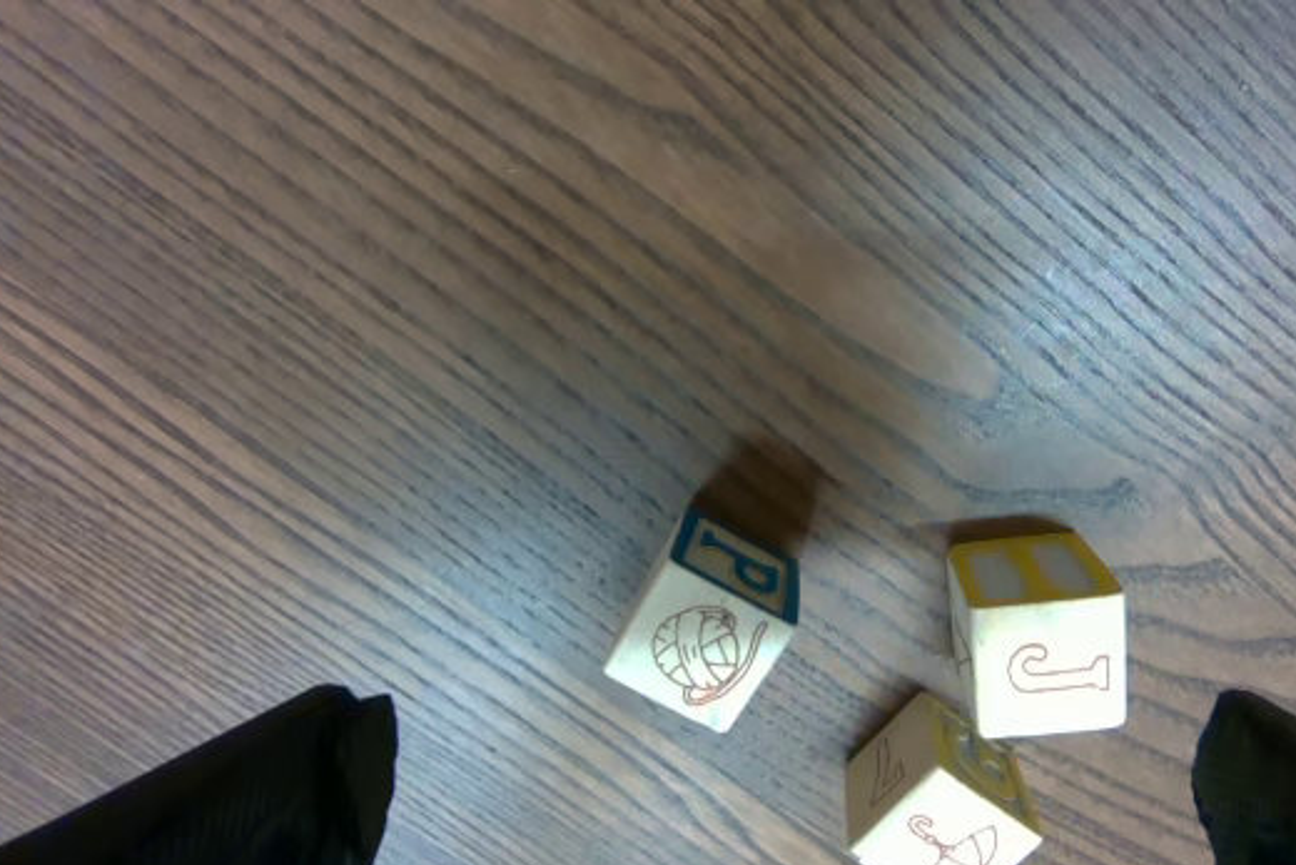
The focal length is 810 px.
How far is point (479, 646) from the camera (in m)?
0.20
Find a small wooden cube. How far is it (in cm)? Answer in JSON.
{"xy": [945, 831], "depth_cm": 17.4}
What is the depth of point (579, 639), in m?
0.20
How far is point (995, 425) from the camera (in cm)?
17.7
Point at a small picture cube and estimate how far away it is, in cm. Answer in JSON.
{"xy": [714, 621], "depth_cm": 16.1}
